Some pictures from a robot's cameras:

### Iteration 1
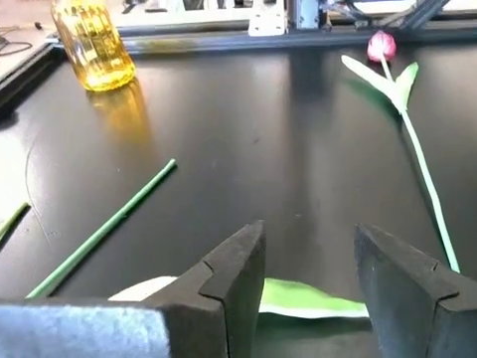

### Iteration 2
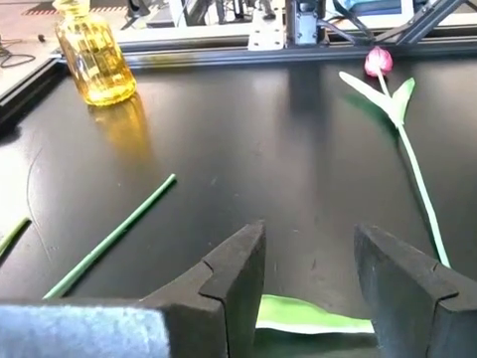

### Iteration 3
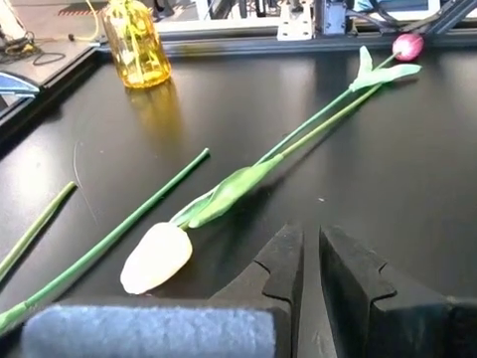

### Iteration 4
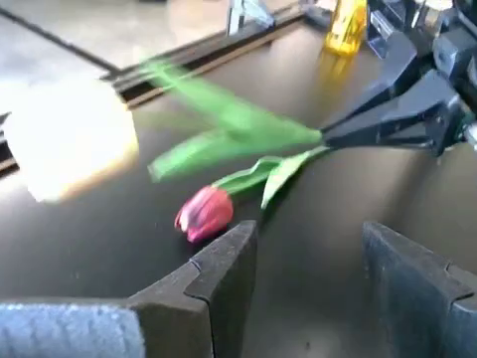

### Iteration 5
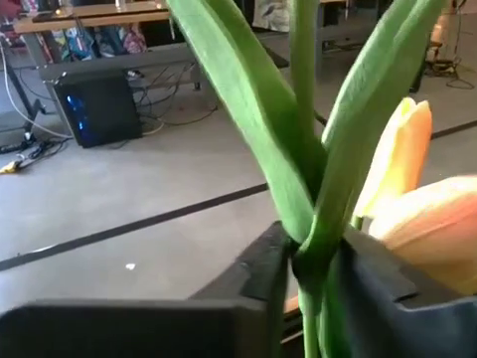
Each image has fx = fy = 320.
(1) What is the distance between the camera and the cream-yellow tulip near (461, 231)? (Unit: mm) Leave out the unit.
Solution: 102
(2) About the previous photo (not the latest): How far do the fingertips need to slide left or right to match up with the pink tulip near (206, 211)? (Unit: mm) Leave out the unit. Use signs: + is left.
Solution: 70
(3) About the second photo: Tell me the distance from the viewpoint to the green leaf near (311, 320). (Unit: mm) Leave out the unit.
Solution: 170
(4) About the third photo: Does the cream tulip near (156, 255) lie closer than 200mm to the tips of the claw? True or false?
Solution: True.
